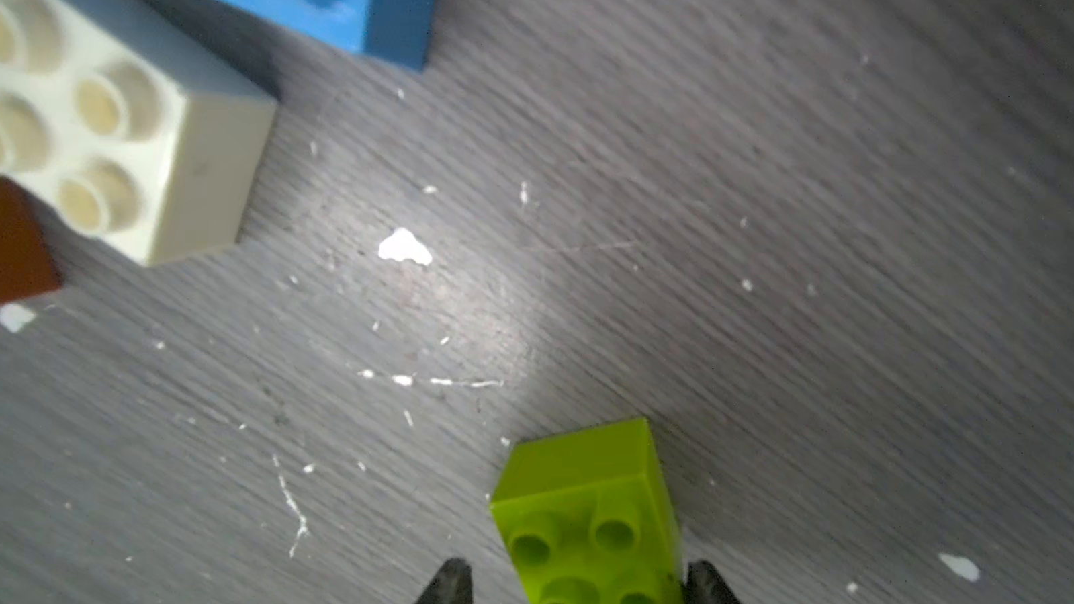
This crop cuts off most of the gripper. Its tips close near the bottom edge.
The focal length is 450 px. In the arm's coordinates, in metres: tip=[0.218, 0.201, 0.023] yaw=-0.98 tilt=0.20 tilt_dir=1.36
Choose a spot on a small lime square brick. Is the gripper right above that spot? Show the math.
Small lime square brick: at (592, 527)
Where the gripper would land: (624, 585)
Error right in the picture: about -0.005 m
Error up in the picture: about 0.021 m
Picture right, in the arm's axes = (cos(yaw), sin(yaw)) = (cos(-0.98), sin(-0.98)) = (0.557, -0.830)
Picture up, in the arm's axes = (-sin(yaw), cos(yaw)) = (0.830, 0.557)
Move = error right * picture right + error up * picture up = -0.005 * (0.557, -0.830) + 0.021 * (0.830, 0.557) = (0.015, 0.016) m
New position = tip + move = (0.218, 0.201) + (0.015, 0.016) = (0.233, 0.217) m
Distance to move = sqrt(0.015^2 + 0.016^2) = 0.022 m
Lined up (within 0.02 m)? 0.022 >= 0.02, so no
